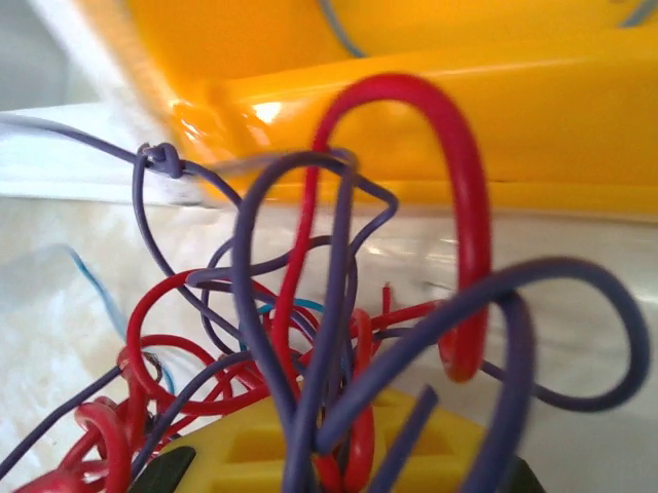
Question: Please compare the surface at <83, 366> and the yellow bin near <545, 113> and say which is nearer to the camera.
Answer: The yellow bin near <545, 113>.

Question: Tell me the distance between the yellow bin near <545, 113> and the surface at <83, 366>.
Answer: 18.0 centimetres.

Question: Would you say the surface at <256, 38> lies more than 20 centimetres from where the camera is? Write 1 for yes and 0 for no.
Answer: 0

